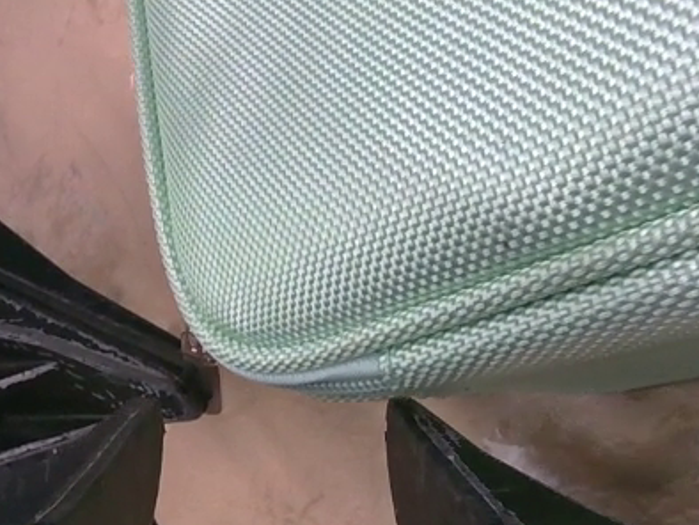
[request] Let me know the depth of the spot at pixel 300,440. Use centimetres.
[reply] 23.6 centimetres, roughly.
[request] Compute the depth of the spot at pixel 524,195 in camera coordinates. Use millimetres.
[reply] About 88 millimetres from the camera.
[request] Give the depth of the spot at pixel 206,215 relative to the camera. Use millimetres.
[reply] 129 millimetres or so.
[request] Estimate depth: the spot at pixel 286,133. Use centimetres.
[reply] 11.7 centimetres.
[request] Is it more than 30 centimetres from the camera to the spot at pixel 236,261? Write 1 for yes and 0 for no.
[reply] 0
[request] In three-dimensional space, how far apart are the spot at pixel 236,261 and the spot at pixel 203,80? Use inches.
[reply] Close to 1.5 inches.
